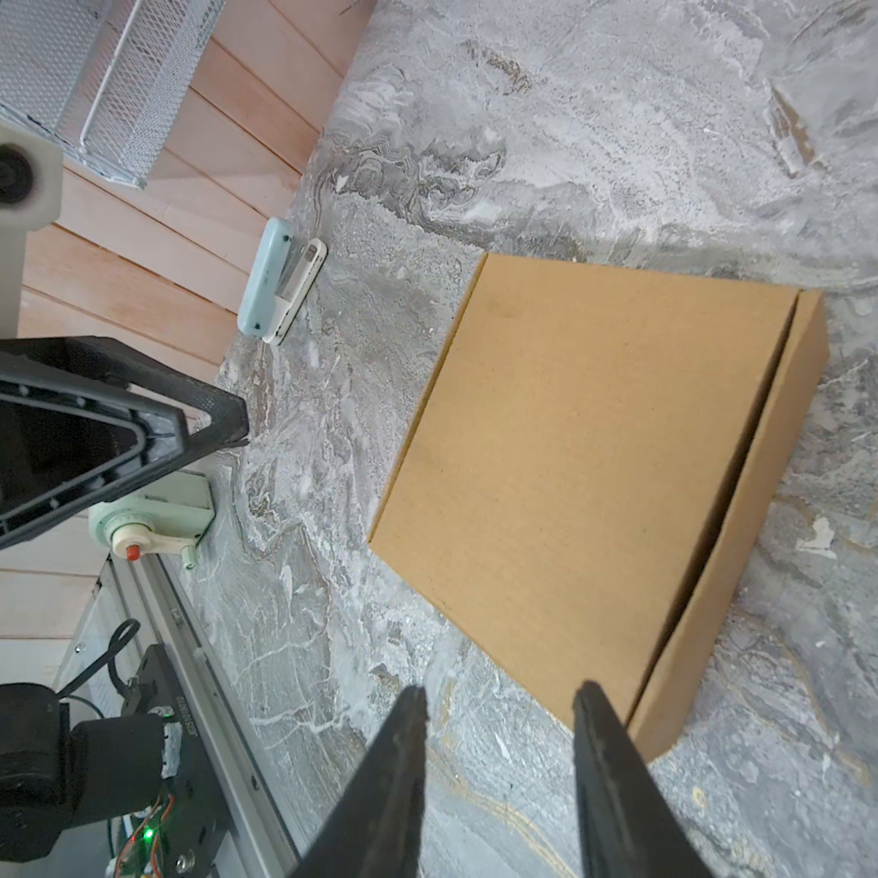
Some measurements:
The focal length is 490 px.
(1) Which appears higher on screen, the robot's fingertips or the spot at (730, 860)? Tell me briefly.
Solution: The robot's fingertips are higher in the image.
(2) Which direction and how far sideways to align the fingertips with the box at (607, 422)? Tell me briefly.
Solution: Should be 36 mm right.
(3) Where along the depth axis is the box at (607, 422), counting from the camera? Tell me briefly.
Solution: Looks like 176 mm.
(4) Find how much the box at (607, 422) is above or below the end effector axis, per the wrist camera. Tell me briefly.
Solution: A correction of 13 mm up.
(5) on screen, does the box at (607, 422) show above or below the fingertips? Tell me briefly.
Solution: In the picture, the box at (607, 422) is above the fingertips.
